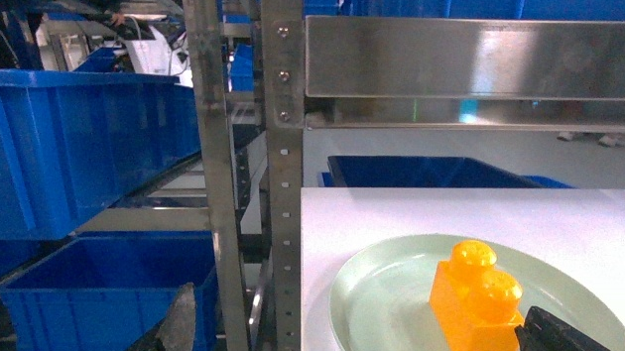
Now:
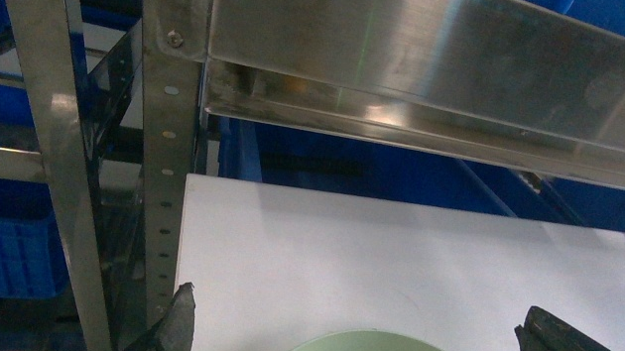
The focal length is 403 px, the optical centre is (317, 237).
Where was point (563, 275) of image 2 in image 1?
out of view
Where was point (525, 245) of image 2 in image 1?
[581, 202]
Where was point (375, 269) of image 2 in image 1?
[442, 222]
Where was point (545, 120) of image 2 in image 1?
[538, 87]
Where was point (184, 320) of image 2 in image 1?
on the gripper
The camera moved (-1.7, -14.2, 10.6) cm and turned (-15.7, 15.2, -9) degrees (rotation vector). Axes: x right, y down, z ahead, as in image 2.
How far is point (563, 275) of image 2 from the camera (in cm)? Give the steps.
Same point in image 1: out of view, so can't triangulate
Depth ≈ 38.4 cm
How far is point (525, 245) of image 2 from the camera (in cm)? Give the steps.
Same point in image 1: (581, 202)
Lens distortion: small
Without the rotation = (581, 202) rotated by (15.7, -15.2, 9) degrees = (466, 129)
Shift in y = 129 - 245 = -116 px
Pixels from centre = 129 - 237 = -108 px
Depth = (focal length * move down - pixels from centre * move ahead) / shift = (403 * (-14.2) - (-108) * 10.6) / (-116) = (-5722.6 - (-1144.8)) / (-116) = -4577.8 / (-116) = 39.5 cm
